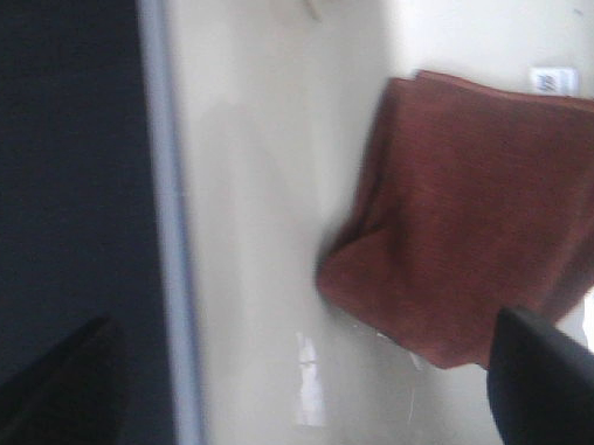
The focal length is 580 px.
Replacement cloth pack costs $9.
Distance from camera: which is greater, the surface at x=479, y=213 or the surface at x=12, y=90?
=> surface at x=12, y=90
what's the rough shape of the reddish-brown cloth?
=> It's roughly four-sided, with uneven edges.
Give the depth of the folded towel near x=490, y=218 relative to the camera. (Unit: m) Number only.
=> 0.375
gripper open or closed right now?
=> Open.
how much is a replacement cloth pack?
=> A replacement cloth pack costs $9.
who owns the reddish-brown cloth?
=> I can't tell who owns it from the photo.
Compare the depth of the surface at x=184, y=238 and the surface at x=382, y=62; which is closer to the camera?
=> surface at x=184, y=238
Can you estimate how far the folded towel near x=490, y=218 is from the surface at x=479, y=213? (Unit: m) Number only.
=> 0.007
